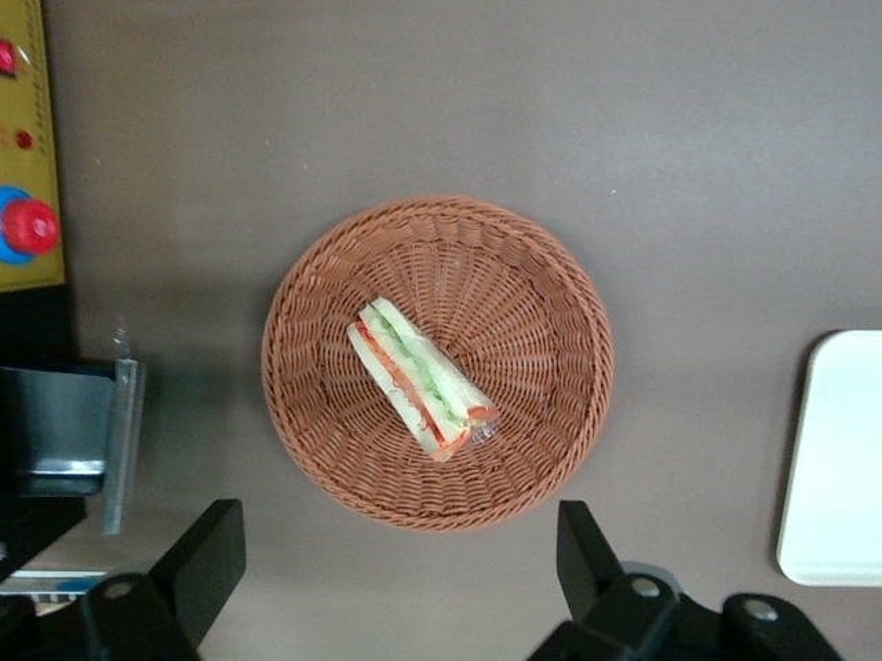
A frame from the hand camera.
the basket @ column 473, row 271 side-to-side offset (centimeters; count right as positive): 3.9
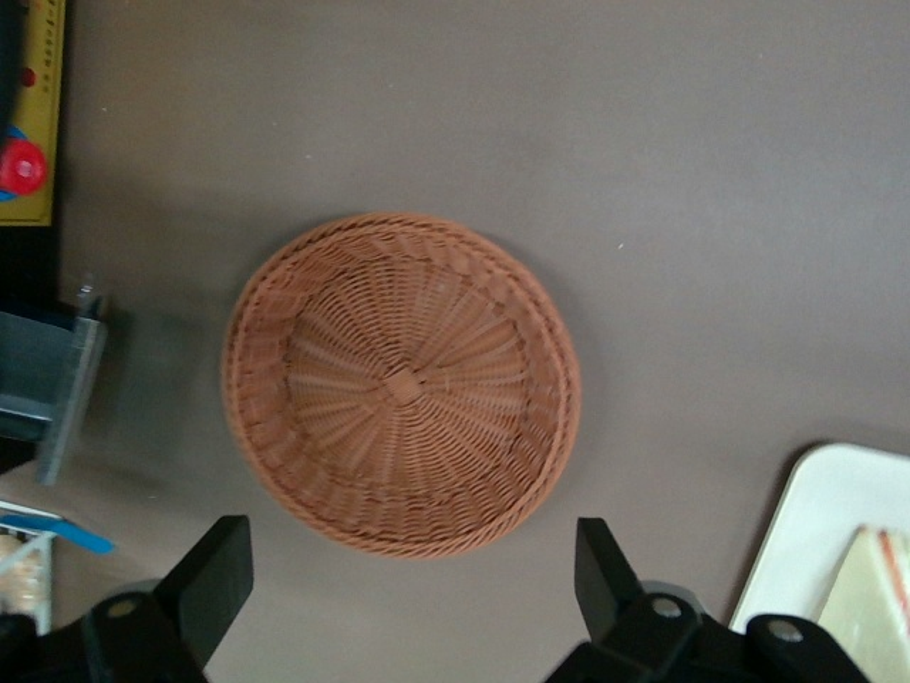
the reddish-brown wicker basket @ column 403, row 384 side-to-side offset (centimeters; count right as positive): -3.5
